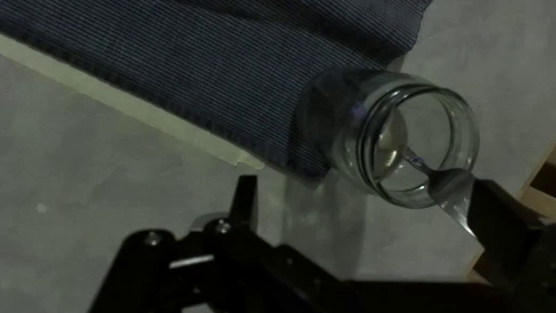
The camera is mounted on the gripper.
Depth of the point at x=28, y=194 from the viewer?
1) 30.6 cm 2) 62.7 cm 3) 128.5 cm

1

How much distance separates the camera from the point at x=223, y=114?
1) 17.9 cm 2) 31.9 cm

2

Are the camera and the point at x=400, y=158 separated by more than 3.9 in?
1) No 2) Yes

2

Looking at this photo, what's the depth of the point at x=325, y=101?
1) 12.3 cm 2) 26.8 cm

2

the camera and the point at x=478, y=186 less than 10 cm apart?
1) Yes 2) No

2

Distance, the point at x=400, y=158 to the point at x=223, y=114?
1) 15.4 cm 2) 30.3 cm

1

